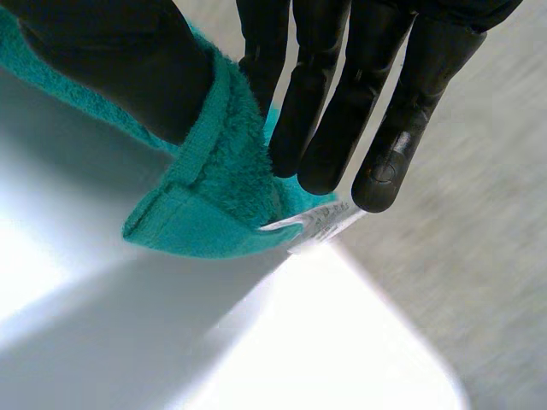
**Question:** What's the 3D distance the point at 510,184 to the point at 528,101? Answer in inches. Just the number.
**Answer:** 4.5

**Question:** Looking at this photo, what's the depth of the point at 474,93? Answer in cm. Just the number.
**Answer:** 47.7

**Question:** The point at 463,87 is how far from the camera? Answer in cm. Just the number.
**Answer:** 48.1

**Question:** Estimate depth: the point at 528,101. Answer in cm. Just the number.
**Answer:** 45.5

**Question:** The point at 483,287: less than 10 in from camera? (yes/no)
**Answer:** no

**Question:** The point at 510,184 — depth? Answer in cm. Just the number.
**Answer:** 47.8

